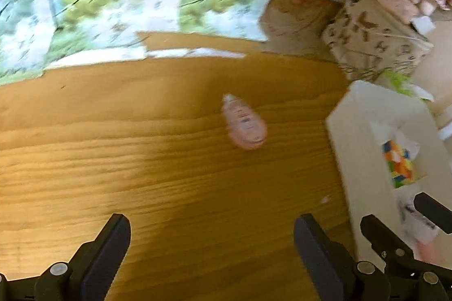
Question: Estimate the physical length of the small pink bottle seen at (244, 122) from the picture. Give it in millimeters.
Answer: approximately 68 millimeters

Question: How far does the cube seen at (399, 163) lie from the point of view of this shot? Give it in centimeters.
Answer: approximately 29 centimeters

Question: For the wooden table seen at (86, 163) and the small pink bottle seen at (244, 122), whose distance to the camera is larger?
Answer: the small pink bottle

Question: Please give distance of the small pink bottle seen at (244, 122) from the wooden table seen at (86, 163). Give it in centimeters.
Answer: approximately 19 centimeters

